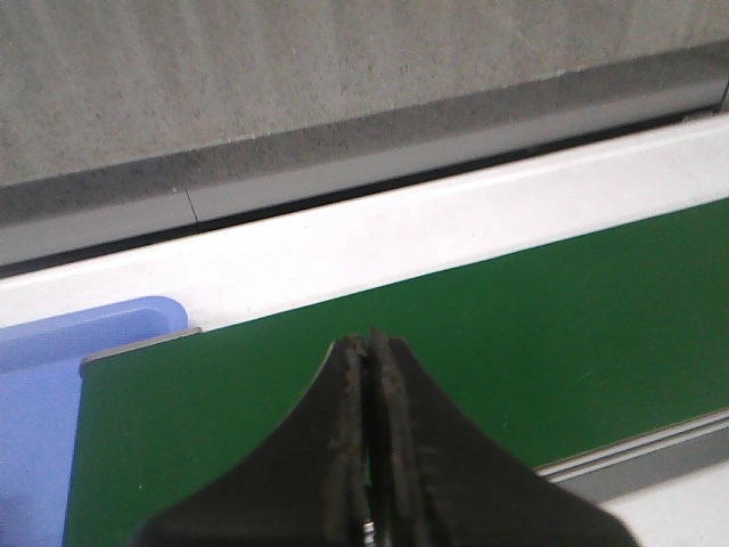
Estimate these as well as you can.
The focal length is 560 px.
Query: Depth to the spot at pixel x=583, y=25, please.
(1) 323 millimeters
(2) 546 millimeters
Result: 2
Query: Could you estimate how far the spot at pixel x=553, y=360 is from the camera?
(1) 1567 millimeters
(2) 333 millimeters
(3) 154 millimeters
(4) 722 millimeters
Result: 2
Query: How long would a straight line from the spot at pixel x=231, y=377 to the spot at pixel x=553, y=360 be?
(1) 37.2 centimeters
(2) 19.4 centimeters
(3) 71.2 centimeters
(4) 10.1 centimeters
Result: 2
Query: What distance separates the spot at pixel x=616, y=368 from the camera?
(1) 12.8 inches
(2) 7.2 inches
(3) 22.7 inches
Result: 1
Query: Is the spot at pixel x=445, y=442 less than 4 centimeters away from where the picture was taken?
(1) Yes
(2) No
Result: 2
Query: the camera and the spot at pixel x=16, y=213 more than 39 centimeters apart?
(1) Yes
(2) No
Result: 1
